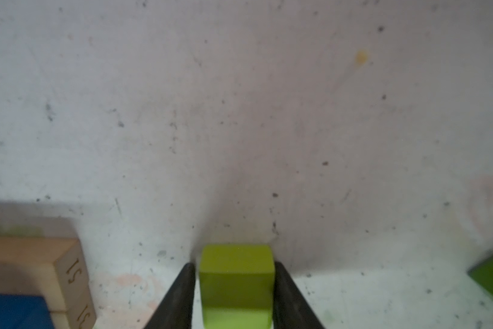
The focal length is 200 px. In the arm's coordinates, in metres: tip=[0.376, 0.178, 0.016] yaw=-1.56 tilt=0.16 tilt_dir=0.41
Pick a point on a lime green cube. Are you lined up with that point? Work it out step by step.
Lime green cube: at (235, 280)
Where the gripper would land: (230, 275)
Error right in the image ≈ 0.003 m
Error up in the image ≈ 0.011 m (measured in the arm's xy plane; from this camera angle, the point appears below the landing spot)
Image right, in the arm's axes = (cos(yaw), sin(yaw)) = (cos(-1.56), sin(-1.56)) = (0.011, -1.000)
Image up, in the arm's axes = (-sin(yaw), cos(yaw)) = (1.000, 0.011)
Move = error right × image right + error up × image up = 0.003 × (0.011, -1.000) + 0.011 × (1.000, 0.011) = (0.011, -0.003) m
New position = tip + move = (0.376, 0.178) + (0.011, -0.003) = (0.387, 0.175) m
Length of the move = √(0.011² + (-0.003)²) = 0.011 m
Lined up (within 0.02 m)? 0.011 < 0.02, so yes
